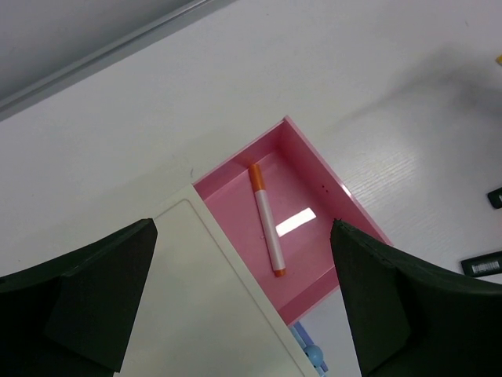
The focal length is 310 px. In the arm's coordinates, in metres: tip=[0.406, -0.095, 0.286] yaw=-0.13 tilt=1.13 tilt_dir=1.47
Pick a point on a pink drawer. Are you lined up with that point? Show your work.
Pink drawer: pixel (309, 196)
Spot straight below the gripper: (258, 250)
Offset right in the picture ≈ 0.056 m
Offset up in the picture ≈ 0.057 m
Picture right, in the arm's axes = (cos(yaw), sin(yaw)) = (cos(-0.13), sin(-0.13)) = (0.992, -0.130)
Picture up, in the arm's axes = (-sin(yaw), cos(yaw)) = (0.130, 0.992)
Move = offset right * picture right + offset up * picture up = 0.056 * (0.992, -0.130) + 0.057 * (0.130, 0.992) = (0.063, 0.049) m
Goal = tip + move = (0.406, -0.095) + (0.063, 0.049) = (0.469, -0.046) m
Length of the move = sqrt(0.063^2 + 0.049^2) = 0.080 m
Lined up (within 0.02 m)? 0.080 >= 0.02, so no
